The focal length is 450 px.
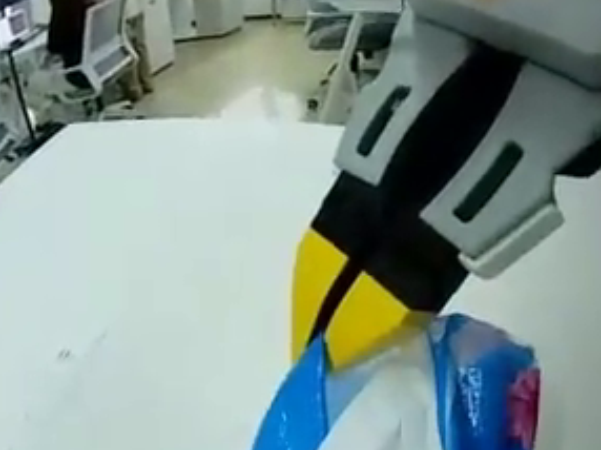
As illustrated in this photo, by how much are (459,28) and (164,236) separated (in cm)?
47.7

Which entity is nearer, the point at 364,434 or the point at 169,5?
the point at 364,434

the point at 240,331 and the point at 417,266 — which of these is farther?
the point at 240,331

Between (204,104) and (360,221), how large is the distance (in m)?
2.93

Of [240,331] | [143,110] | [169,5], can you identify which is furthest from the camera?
[169,5]

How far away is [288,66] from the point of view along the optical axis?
3.19m

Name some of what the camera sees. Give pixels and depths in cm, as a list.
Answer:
- white table (120, 305): 45.9 cm

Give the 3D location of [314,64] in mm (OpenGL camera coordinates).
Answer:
(35, 1182, -3158)

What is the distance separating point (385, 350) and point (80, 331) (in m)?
0.42

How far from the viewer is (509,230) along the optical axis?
0.11 meters

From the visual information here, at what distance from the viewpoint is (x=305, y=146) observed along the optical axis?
0.66 meters

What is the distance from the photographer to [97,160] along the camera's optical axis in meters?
0.76

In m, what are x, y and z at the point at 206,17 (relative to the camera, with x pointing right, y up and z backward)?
(-1.084, 2.043, -4.078)

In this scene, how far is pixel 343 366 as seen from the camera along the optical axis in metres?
0.13

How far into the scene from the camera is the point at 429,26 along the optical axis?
129mm

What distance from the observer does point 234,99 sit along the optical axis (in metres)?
2.83

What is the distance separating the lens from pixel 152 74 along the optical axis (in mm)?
3526

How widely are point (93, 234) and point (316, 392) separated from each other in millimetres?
539
